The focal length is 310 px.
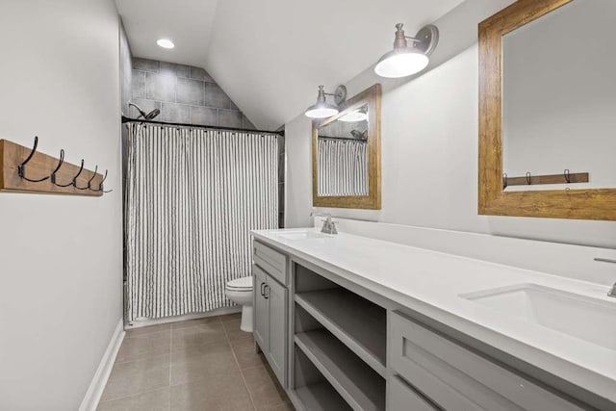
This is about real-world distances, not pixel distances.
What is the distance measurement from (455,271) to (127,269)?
269 cm

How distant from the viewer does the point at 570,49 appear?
1002 millimetres

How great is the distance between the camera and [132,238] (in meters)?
2.74

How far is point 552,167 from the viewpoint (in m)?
1.04

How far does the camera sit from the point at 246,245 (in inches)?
124

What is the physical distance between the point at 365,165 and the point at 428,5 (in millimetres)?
881

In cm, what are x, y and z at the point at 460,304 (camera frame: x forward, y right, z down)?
(72, 35, 23)

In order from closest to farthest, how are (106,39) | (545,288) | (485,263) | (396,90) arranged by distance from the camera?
(545,288), (485,263), (396,90), (106,39)

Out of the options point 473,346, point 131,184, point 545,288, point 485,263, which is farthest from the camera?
point 131,184

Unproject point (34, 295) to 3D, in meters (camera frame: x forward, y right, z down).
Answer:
(1.07, -0.93, 0.31)

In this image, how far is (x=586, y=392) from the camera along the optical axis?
49 centimetres

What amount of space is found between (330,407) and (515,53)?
1681mm

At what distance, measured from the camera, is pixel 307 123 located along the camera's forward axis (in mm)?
2803

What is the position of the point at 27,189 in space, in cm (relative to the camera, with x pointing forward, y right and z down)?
(89, -80, -5)

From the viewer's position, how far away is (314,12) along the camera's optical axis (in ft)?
6.10

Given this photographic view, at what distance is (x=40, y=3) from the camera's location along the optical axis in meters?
1.11

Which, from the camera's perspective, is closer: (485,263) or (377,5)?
(485,263)

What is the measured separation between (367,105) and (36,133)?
162 centimetres

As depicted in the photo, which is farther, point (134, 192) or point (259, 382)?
point (134, 192)

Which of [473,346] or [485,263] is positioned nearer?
[473,346]

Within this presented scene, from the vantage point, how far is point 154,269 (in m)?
2.81

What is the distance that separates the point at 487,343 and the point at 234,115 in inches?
147

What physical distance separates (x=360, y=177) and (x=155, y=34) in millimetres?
2473
